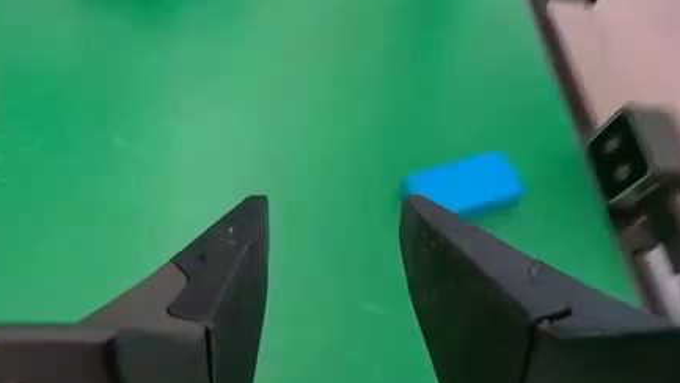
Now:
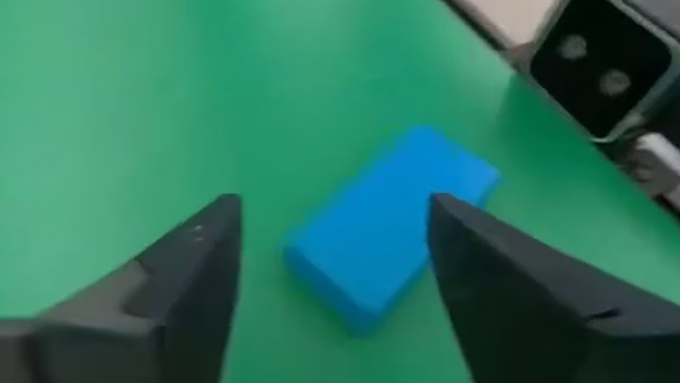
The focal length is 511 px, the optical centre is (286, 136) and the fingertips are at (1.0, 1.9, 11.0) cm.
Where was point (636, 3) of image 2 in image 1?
[643, 134]
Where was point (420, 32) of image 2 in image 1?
[535, 98]
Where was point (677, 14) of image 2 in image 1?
[664, 148]
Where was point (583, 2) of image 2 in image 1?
[622, 122]
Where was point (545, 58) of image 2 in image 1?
[596, 145]
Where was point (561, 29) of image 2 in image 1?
[609, 131]
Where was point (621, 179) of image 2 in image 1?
[604, 228]
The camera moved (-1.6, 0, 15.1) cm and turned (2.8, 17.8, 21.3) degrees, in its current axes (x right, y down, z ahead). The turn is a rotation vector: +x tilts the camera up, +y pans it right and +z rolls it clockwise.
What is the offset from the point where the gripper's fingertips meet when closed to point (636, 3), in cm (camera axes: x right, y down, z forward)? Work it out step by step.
In image 1: (643, 134)
Lens distortion: small
Corrected for the turn = (643, 134) rotated by (-2.8, -17.8, -21.3) degrees = (429, 73)
Disparity in x = 429 - 636 = -207 px
Pixels from centre = 429 - 286 = 143 px
Depth = (focal length * move right - pixels from centre * move ahead) / disparity = (511 * (-1.6) - 143 * 15.1) / (-207) = (-817.6 - 2159.3) / (-207) = -2976.9 / (-207) = 14.4 cm
Right of the camera = (x - centre x) * depth / focal length = (636 - 286) * 14.4 / 511 = 9.9 cm
Down from the camera = (y - centre y) * depth / focal length = (3 - 136) * 14.4 / 511 = -3.7 cm
From the fingertips = (right, down, depth) - fingertips = (9.9, -3.7, 14.4) - (1.0, 1.9, 11.0) = (8.9, -5.6, 3.4) cm
Between the fingers? no
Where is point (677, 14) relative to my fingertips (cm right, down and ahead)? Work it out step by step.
In image 1: (664, 148)
Lens distortion: small
Corrected for the turn = (664, 148) rotated by (-2.8, -17.8, -21.3) degrees = (448, 78)
Disparity in x = 448 - 677 = -229 px
Pixels from centre = 448 - 286 = 162 px
Depth = (focal length * move right - pixels from centre * move ahead) / disparity = (511 * (-1.6) - 162 * 15.1) / (-229) = (-817.6 - 2446.2) / (-229) = -3263.8 / (-229) = 14.3 cm
Right of the camera ~ 11.1 cm
Down from the camera ~ -3.4 cm
From the fingertips = (right, down, depth) - fingertips = (11.1, -3.4, 14.3) - (1.0, 1.9, 11.0) = (10.1, -5.3, 3.3) cm
Between the fingers? no
